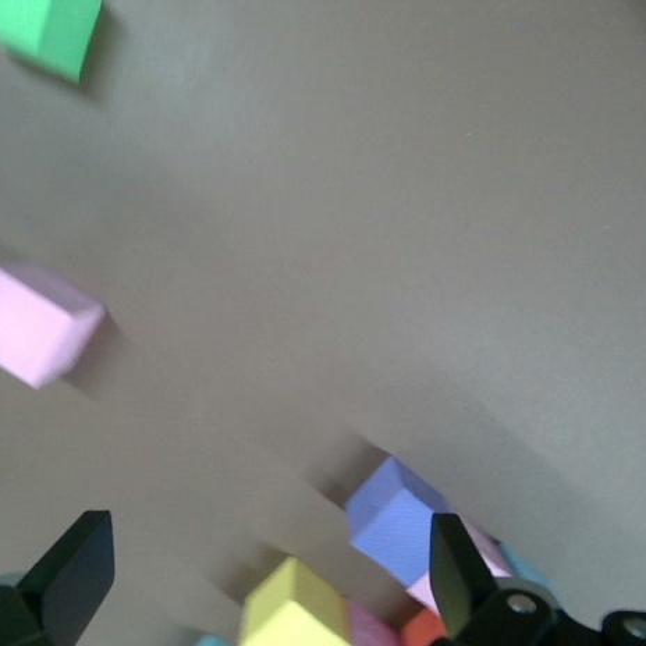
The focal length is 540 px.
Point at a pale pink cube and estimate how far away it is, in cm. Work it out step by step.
Position in the image: (28, 323)
Endpoints: (1, 368), (57, 276)
Apparent span = √((57 − 1)² + (368 − 276)²) = 108 px
Actual span ≈ 8.1 cm
Distance = focal length × actual span ÷ apparent span = 540 × 8.1 ÷ 108 = 40.5 cm
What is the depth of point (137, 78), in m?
0.399
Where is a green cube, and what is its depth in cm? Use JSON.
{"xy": [28, 28], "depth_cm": 33.7}
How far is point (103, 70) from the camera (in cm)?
39.8
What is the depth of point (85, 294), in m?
0.429
